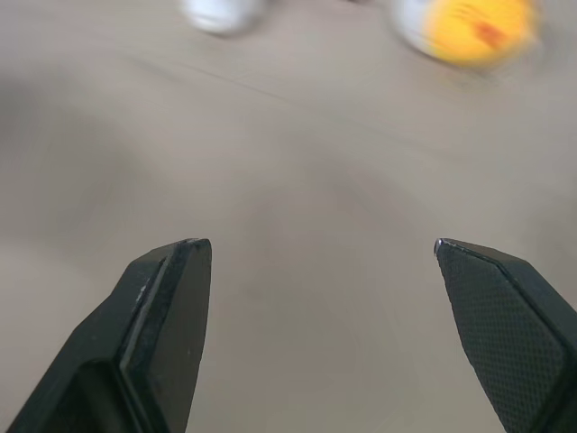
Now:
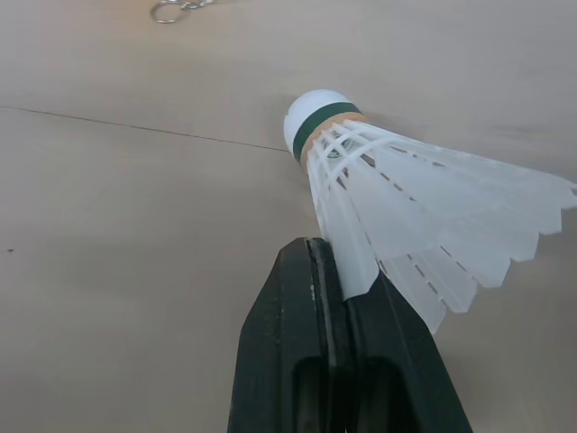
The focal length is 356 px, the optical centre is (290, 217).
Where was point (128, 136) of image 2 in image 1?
[454, 161]
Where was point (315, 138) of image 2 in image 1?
out of view
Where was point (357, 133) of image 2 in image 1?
out of view
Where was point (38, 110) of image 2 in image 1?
[395, 133]
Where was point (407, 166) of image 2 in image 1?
out of view
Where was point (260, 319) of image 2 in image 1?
on the gripper
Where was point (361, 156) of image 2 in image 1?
out of view
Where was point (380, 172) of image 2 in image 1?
out of view
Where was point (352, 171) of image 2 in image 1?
out of view
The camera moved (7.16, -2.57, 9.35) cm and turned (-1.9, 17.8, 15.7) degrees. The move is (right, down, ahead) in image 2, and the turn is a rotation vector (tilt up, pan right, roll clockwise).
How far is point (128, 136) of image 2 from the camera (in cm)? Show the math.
Match in image 1: (454, 161)
Lens distortion: small
With the camera's turn undone = (454, 161) rotated by (1.9, -17.8, -15.7) degrees = (315, 129)
Parallax in x = 315 − 128 = 187 px
Pixels from centre = 315 − 290 = 25 px
Depth = (focal length × move right − pixels from centre × move ahead) / parallax = (356 × 7.16 − 25 × 9.35) / 187 = (2548.96 − 233.75) / 187 = 2315.21 / 187 = 12.4 cm
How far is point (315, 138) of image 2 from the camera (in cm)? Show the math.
Match in image 1: out of view, so can't triangulate
Estimated depth ≈ 11.0 cm
